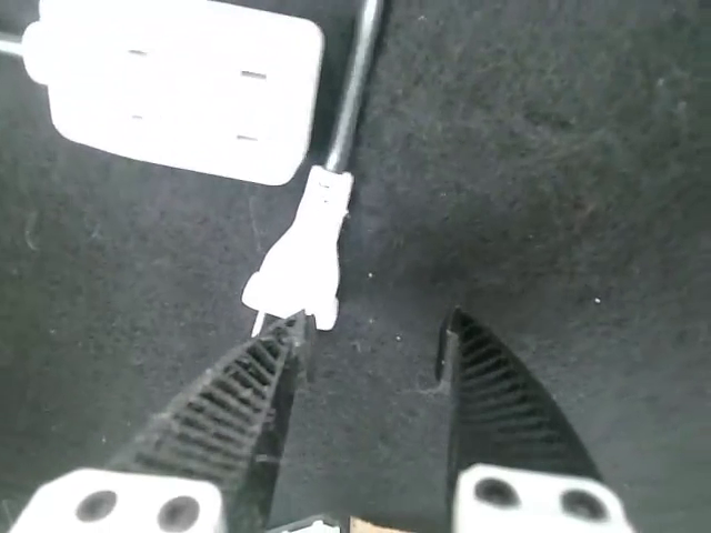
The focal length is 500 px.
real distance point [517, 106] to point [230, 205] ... 7 centimetres.
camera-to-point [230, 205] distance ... 12 centimetres.
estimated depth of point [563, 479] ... 8 centimetres.
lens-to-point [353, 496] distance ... 18 centimetres.
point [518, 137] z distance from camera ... 11 centimetres.
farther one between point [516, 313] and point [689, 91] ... Point [516, 313].
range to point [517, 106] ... 11 centimetres.
